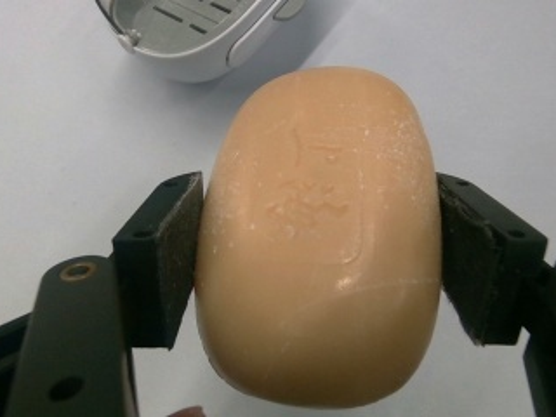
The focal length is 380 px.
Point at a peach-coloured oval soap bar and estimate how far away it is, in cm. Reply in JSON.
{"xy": [320, 258], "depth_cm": 7.6}
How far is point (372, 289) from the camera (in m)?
0.074
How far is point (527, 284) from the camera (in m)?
0.074
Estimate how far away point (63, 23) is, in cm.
24.1
